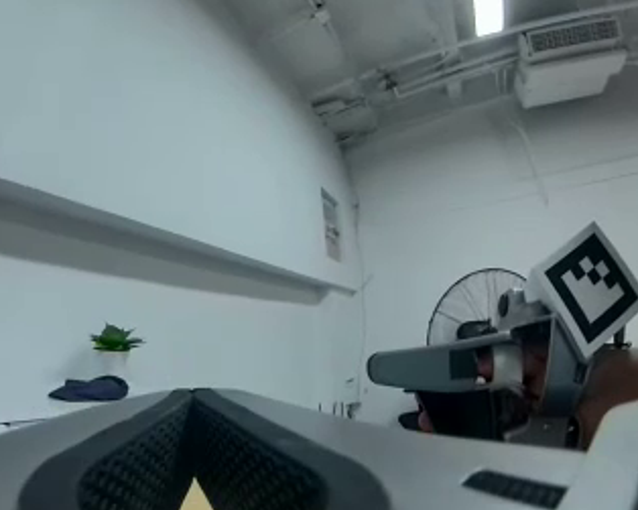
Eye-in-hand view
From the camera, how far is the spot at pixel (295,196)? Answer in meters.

about 1.97 meters

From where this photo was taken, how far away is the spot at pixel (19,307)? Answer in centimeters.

about 53 centimeters

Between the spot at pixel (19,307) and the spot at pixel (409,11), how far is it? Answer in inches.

about 113 inches

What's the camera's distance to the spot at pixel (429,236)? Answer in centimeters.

about 303 centimeters

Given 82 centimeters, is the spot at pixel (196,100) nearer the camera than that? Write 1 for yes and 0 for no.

0

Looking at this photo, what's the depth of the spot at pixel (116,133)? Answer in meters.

about 0.75 meters

